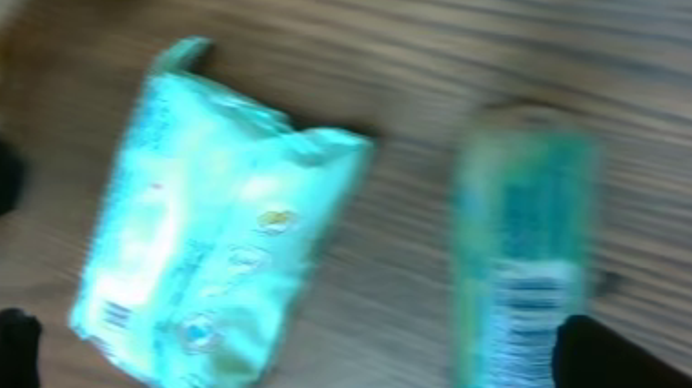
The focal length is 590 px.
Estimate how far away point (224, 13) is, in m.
0.199
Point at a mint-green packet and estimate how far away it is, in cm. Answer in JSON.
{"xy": [232, 184], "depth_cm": 16.9}
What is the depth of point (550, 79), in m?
0.164
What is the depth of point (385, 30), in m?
0.180
